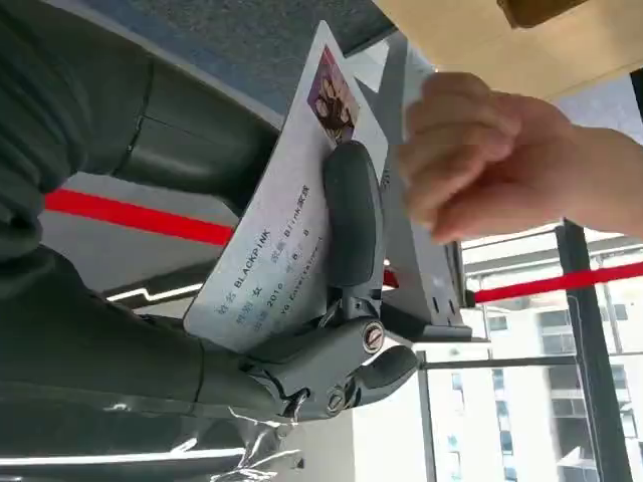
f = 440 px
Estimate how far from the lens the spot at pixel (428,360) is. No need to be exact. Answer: 3.7 meters
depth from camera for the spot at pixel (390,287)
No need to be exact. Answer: 1.3 meters
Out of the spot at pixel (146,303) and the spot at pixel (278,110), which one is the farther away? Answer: the spot at pixel (146,303)
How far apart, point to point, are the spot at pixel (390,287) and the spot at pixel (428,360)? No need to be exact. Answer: 2.7 meters
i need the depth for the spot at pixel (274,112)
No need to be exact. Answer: 1.9 meters
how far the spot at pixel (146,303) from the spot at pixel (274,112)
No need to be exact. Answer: 3.8 meters
